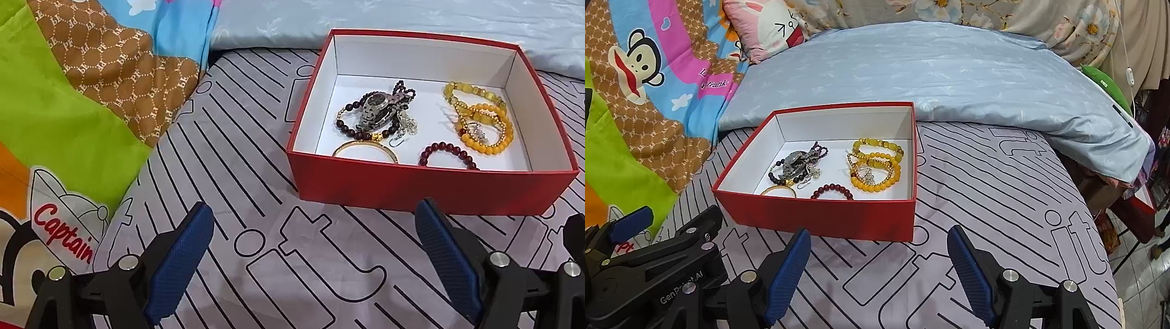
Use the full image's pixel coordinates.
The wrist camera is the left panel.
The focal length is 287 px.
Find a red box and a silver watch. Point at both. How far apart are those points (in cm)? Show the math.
Red box: at (433, 190), depth ≈ 18.6 cm
Silver watch: at (377, 109), depth ≈ 27.4 cm
Offset across the image ≈ 6.5 cm
Depth offset = 27.4 - 18.6 = 8.8 cm
Total distance = sqrt(offset across the image^2 + depth offset^2) = sqrt(6.5^2 + 8.8^2) = 10.9 cm
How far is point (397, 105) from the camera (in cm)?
28.6
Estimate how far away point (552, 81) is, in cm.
29.9
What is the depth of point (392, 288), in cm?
17.7
